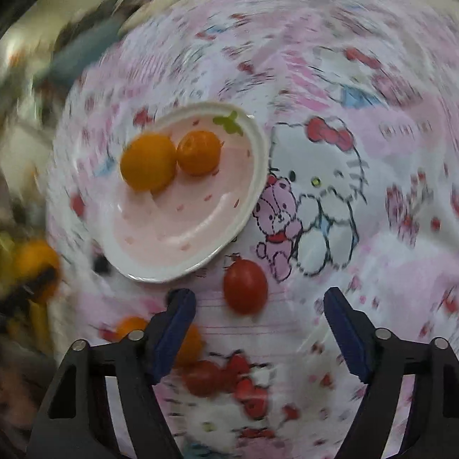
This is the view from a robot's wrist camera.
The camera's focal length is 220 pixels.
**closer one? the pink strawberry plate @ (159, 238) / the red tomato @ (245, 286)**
Should be the red tomato.

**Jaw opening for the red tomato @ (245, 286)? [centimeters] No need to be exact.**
3 centimeters wide.

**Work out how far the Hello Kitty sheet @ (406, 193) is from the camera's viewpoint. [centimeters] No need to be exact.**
Maybe 15 centimeters.

